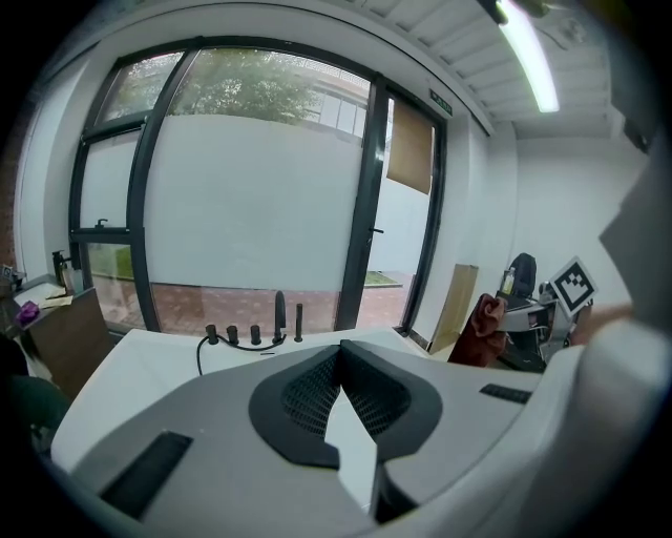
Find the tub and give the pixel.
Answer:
[138, 363]

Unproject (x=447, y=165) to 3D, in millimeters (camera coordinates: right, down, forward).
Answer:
(1212, -1117, 1340)

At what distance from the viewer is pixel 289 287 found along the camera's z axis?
1165mm

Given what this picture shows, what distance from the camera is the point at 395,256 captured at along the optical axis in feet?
4.668

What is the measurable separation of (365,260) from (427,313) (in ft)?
3.186

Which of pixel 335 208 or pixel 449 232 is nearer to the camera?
pixel 335 208

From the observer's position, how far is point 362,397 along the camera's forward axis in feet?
0.262

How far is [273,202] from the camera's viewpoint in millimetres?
974

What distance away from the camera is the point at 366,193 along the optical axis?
113.7 cm

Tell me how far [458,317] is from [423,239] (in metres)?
1.032

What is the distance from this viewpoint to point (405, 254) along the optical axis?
1464mm

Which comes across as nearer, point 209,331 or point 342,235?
point 209,331

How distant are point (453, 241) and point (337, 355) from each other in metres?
1.740

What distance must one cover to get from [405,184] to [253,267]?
1443 mm

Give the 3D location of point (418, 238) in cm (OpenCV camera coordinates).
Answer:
(82.3, -29.9, 147.8)

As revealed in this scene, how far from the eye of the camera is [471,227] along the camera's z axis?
1.311 m

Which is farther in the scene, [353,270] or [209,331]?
[353,270]

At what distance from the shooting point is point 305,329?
132.1 cm
